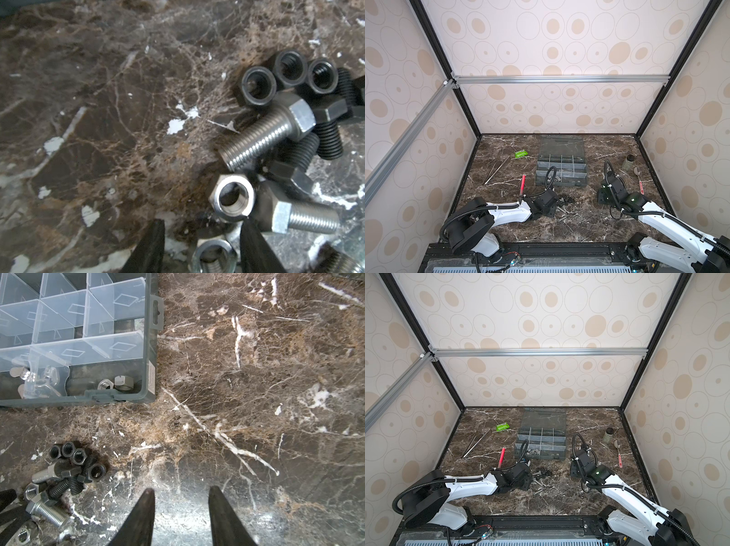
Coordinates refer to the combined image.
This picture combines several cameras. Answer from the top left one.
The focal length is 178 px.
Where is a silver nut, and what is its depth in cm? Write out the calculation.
Location: (213, 261)
Edge pixels: (191, 261), (237, 261)
Size in the image = 237 − 191 = 46 px
True size ≈ 2.4 cm
Distance from the camera = focal length × true size ÷ size in the image = 178 × 2.4 ÷ 46 = 9.3 cm
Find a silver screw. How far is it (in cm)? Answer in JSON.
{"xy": [265, 136], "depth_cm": 9.2}
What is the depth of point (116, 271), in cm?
9.5
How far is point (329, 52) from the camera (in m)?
0.120
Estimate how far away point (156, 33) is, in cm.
10.3
